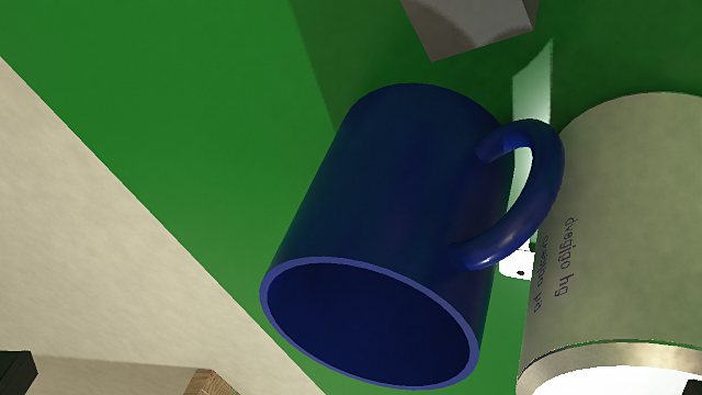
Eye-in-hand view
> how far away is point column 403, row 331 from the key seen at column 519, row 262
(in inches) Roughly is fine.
It comes to 3 in.
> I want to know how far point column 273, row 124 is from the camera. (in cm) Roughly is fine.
Point column 273, row 124 sits about 28 cm away.
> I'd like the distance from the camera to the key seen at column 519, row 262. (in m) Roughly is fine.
Looks like 0.29 m.
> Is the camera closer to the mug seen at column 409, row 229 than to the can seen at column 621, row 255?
no
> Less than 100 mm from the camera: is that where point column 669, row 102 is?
no
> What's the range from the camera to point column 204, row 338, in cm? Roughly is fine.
That's 211 cm.
